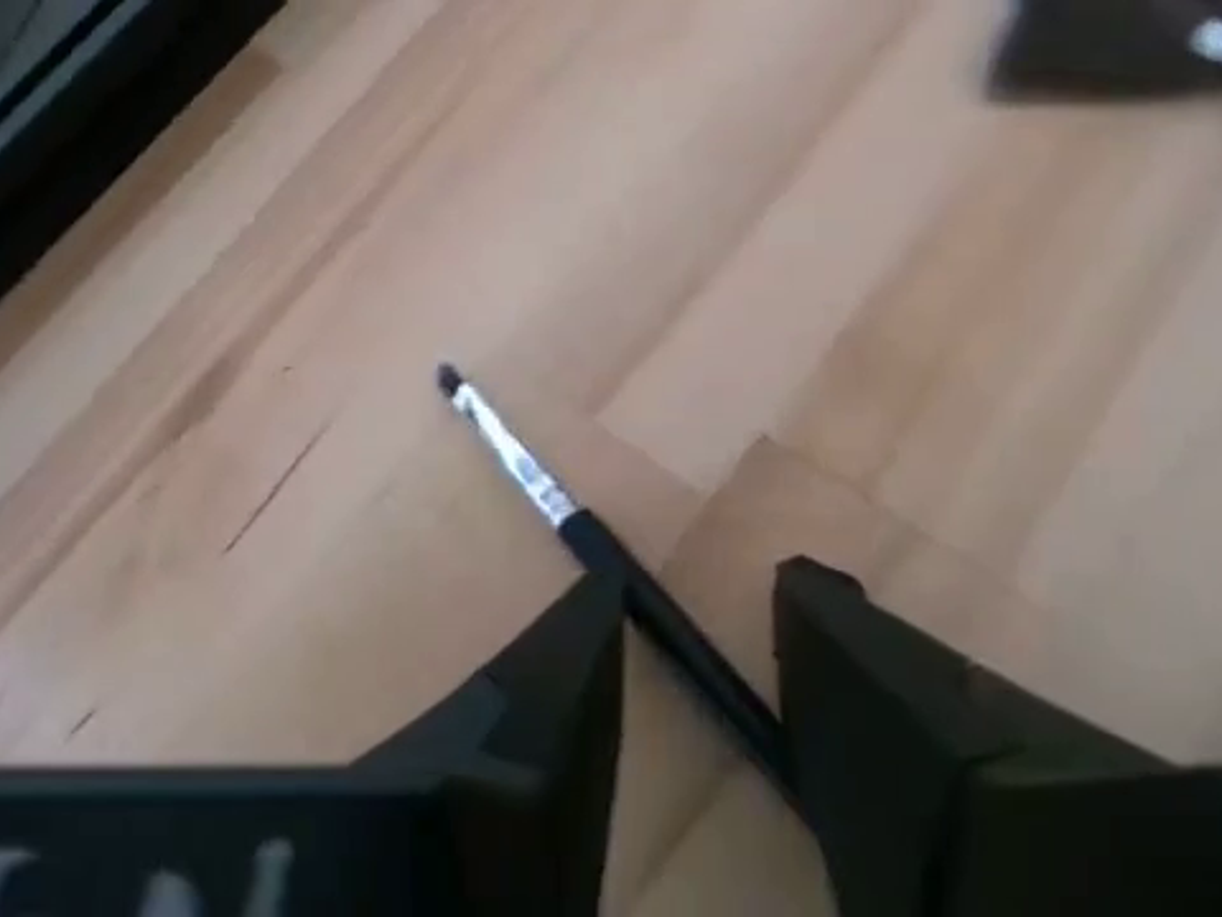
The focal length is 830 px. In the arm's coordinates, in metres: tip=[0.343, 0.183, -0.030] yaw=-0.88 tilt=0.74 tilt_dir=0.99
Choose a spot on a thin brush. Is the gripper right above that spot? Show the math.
Thin brush: at (568, 531)
Going straight down, the gripper lands at: (703, 609)
Offset right in the image ≈ -0.010 m
Offset up in the image ≈ 0.004 m
Image right, in the arm's axes = (cos(yaw), sin(yaw)) = (cos(-0.88), sin(-0.88)) = (0.637, -0.771)
Image up, in the arm's axes = (-sin(yaw), cos(yaw)) = (0.771, 0.637)
Move = offset right × image right + offset up × image up = -0.010 × (0.637, -0.771) + 0.004 × (0.771, 0.637) = (-0.003, 0.010) m
Goal = tip + move = (0.343, 0.183) + (-0.003, 0.010) = (0.340, 0.193) m
Length of the move = √((-0.003)² + 0.010²) = 0.010 m
Lined up (within 0.02 m)? 0.010 < 0.02, so yes
